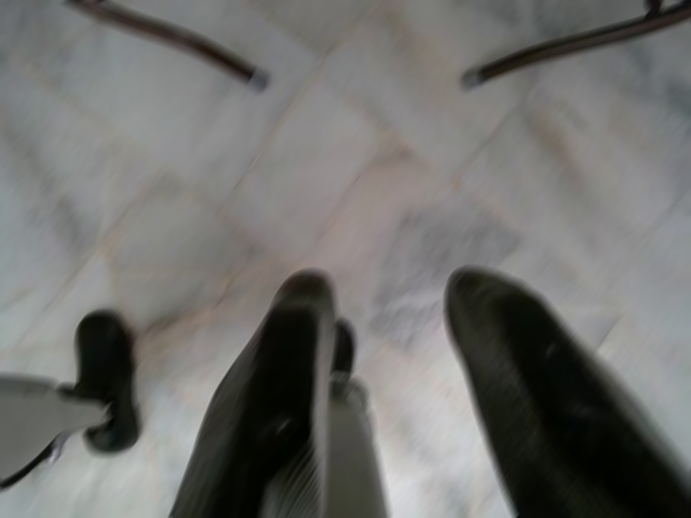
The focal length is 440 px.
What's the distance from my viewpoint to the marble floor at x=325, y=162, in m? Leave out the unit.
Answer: 0.659
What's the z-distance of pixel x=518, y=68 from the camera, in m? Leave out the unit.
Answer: 0.618
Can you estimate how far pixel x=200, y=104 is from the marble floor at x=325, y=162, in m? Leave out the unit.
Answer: 0.214
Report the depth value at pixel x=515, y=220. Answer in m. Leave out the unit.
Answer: 0.653
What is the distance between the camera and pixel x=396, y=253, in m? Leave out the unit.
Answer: 0.646
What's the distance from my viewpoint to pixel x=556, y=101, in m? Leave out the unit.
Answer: 0.672
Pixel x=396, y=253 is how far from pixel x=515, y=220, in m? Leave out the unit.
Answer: 0.185
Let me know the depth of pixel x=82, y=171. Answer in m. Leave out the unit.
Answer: 0.657
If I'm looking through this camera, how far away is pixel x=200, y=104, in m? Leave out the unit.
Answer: 0.667
